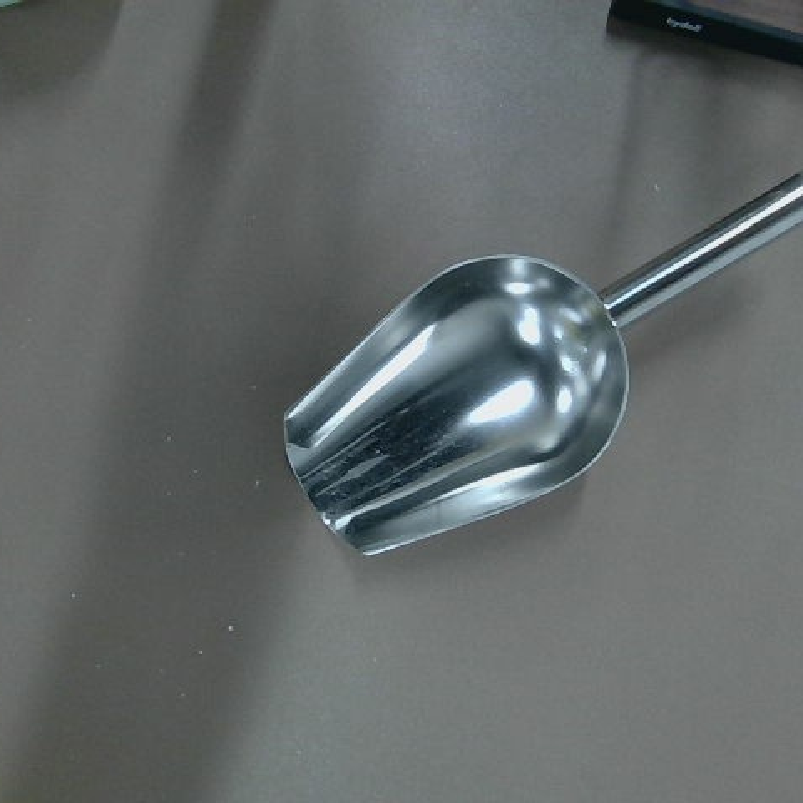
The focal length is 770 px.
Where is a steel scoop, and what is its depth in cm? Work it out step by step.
Position in the image: (482, 393)
Edges: (515, 256), (617, 425)
Apparent span = √((617 − 515)² + (425 − 256)²) = 197 px
Actual span ≈ 7.8 cm
Distance = focal length × actual span / apparent span = 770 × 7.8 / 197 = 30.5 cm
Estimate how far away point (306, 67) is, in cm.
35.2
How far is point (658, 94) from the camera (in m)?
0.352
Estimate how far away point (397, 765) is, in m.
0.334
